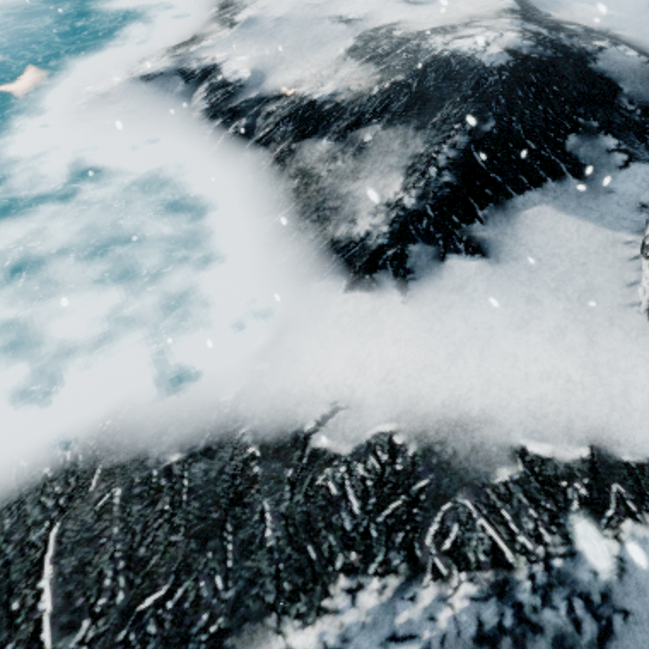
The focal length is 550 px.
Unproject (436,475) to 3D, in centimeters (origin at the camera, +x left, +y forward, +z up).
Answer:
(-67, 325, -85)

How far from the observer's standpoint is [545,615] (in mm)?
2662

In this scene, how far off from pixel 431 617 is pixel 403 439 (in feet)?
3.28

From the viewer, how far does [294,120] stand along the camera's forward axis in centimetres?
570

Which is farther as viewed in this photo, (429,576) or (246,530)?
(246,530)

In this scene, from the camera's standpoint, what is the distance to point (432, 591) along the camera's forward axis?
2.80 meters

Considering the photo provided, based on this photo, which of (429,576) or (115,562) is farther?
(115,562)

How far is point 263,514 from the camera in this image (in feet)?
10.5

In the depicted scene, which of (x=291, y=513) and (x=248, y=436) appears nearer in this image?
(x=291, y=513)

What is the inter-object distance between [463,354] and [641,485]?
1.34 meters

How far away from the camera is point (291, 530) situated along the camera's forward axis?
10.1 feet

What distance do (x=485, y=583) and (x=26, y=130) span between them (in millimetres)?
7103

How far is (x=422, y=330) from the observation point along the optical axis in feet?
13.2

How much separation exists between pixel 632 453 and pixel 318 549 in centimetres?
189

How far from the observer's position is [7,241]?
574cm

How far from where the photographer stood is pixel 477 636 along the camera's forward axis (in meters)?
2.63

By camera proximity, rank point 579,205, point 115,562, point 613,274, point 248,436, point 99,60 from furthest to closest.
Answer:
point 99,60, point 579,205, point 613,274, point 248,436, point 115,562

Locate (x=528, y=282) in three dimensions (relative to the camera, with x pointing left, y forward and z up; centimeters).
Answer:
(-160, 407, 33)

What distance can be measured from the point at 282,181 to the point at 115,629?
3.78 metres

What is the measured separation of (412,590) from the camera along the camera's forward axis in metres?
2.81

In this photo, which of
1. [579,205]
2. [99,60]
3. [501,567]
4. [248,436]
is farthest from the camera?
[99,60]

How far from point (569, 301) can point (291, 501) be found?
240cm

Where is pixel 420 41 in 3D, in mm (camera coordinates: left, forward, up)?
(-1052, 5500, 3075)
